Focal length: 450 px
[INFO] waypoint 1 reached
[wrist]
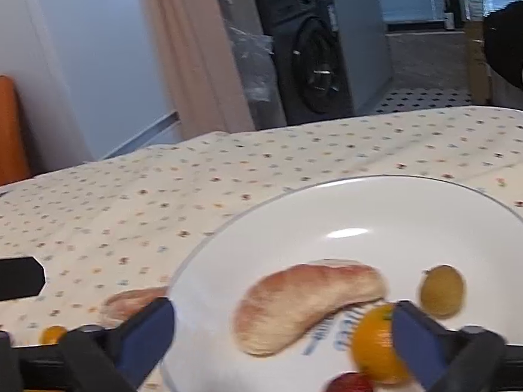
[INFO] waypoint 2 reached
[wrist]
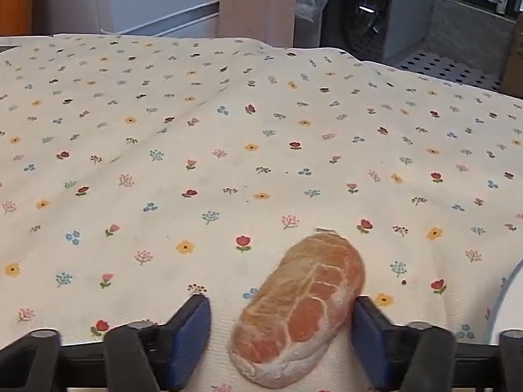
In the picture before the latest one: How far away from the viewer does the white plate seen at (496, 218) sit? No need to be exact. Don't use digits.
Twenty-four centimetres.
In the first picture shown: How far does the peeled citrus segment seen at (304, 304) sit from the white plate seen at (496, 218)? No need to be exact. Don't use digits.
Twelve centimetres.
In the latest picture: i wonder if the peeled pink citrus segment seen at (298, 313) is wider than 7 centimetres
No.
